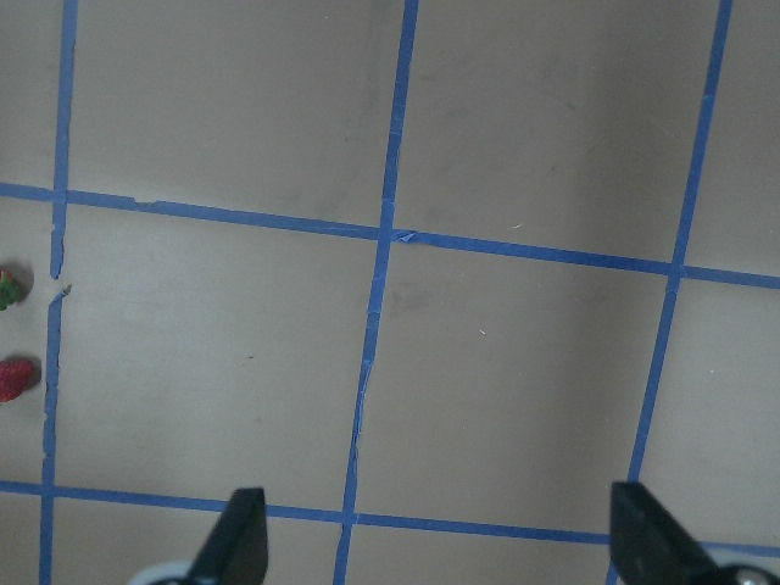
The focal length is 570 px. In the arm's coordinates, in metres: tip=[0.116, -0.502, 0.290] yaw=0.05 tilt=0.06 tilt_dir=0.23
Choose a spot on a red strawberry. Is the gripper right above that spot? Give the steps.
Red strawberry: at (17, 372)
Going straight down, the gripper lands at: (388, 333)
Error right in the image ≈ -0.281 m
Error up in the image ≈ -0.018 m
Image right, in the arm's axes = (cos(yaw), sin(yaw)) = (cos(0.05), sin(0.05)) = (0.999, 0.050)
Image up, in the arm's axes = (-sin(yaw), cos(yaw)) = (-0.050, 0.999)
Move = error right × image right + error up × image up = -0.281 × (0.999, 0.050) + (-0.018) × (-0.050, 0.999) = (-0.280, -0.032) m
New position = tip + move = (0.116, -0.502) + (-0.280, -0.032) = (-0.164, -0.534) m
Distance to move = √((-0.280)² + (-0.032)²) = 0.282 m
Lined up (within 0.02 m)? 0.282 ≥ 0.02, so no
